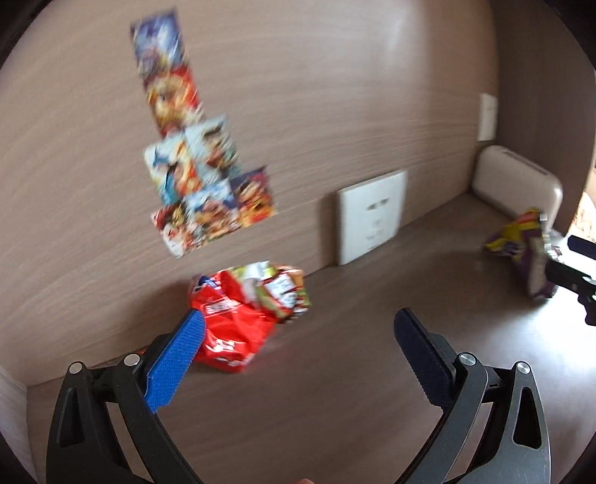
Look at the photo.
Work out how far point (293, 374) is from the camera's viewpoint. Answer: Around 15.3 centimetres.
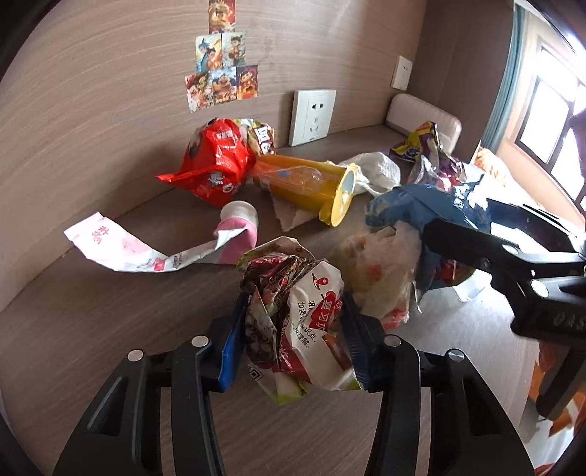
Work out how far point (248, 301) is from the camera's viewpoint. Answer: Around 10.0 centimetres.
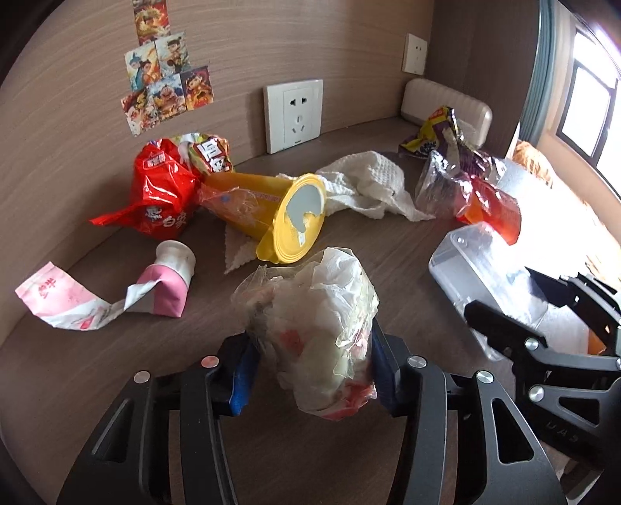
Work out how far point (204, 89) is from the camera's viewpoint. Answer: Around 15.9 centimetres.
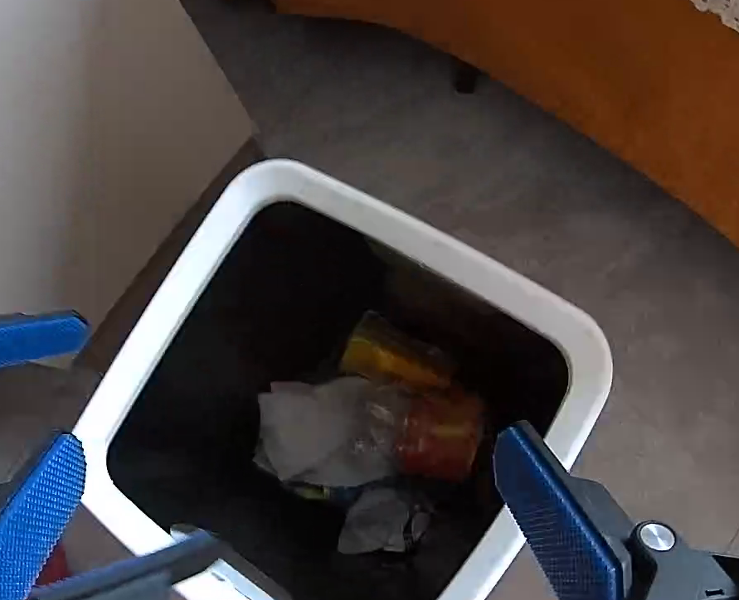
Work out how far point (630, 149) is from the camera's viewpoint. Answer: Around 38.3 centimetres.
